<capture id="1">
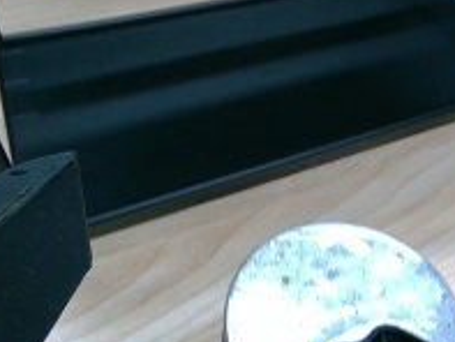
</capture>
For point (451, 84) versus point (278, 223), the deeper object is point (451, 84).
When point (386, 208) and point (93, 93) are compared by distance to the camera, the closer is point (386, 208).
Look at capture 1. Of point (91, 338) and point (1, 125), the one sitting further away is point (1, 125).
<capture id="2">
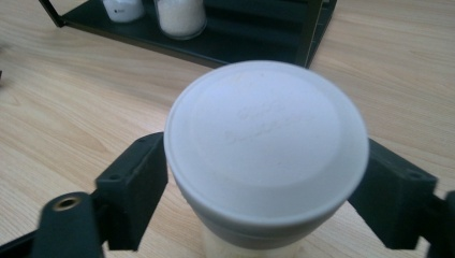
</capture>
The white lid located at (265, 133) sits 70 millimetres from the camera.
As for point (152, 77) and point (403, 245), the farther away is point (152, 77).
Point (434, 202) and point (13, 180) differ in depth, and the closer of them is point (434, 202).
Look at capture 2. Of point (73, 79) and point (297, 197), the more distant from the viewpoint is point (73, 79).
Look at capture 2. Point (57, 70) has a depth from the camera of 302 millimetres.
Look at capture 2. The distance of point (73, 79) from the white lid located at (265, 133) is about 307 millimetres.
